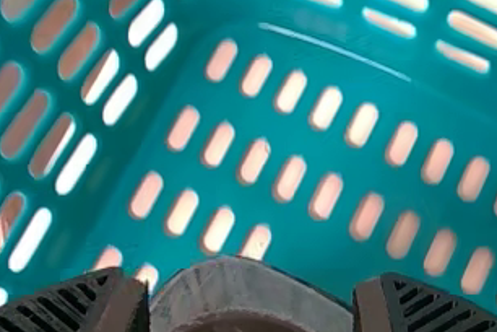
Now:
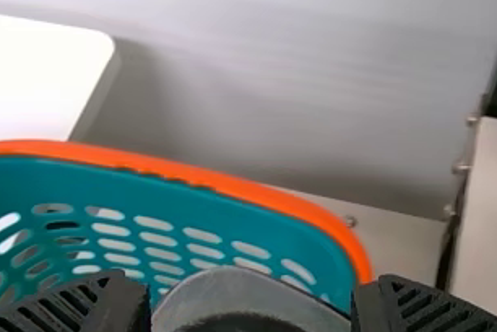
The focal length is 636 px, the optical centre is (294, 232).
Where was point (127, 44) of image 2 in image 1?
out of view
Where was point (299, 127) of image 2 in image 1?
out of view
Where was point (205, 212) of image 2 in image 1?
out of view
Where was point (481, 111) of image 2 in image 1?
out of view
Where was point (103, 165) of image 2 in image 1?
out of view
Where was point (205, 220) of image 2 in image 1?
out of view
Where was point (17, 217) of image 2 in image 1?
out of view
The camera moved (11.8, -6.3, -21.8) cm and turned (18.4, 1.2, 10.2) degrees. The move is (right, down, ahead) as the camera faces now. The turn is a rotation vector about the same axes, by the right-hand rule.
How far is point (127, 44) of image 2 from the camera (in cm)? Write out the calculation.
In image 1: out of view, so can't triangulate
Depth by eye: about 72.9 cm
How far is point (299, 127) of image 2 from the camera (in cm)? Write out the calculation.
In image 1: out of view, so can't triangulate
Depth by eye: about 78.5 cm
